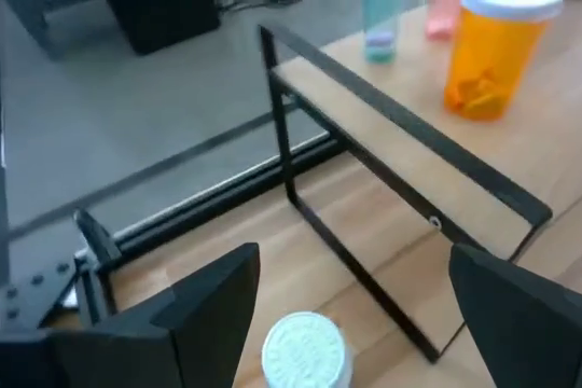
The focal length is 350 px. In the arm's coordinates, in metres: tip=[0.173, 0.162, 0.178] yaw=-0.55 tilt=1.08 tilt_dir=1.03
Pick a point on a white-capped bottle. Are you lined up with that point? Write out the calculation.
White-capped bottle: at (304, 350)
Spot straight below the gripper: (351, 348)
Gap right in the picture: about -0.023 m
Gap up in the picture: about 0.000 m
Picture right, in the arm's axes = (cos(yaw), sin(yaw)) = (cos(-0.55), sin(-0.55)) = (0.853, -0.523)
Picture up, in the arm's axes = (-sin(yaw), cos(yaw)) = (0.523, 0.853)
Move = gap right * picture right + gap up * picture up = -0.023 * (0.853, -0.523) + 0.000 * (0.523, 0.853) = (-0.020, 0.012) m
Target = tip + move = (0.173, 0.162) + (-0.020, 0.012) = (0.153, 0.174) m
Length of the move = sqrt((-0.020)^2 + 0.012^2) = 0.023 m
Lined up (within 0.02 m)? 0.023 >= 0.02, so no
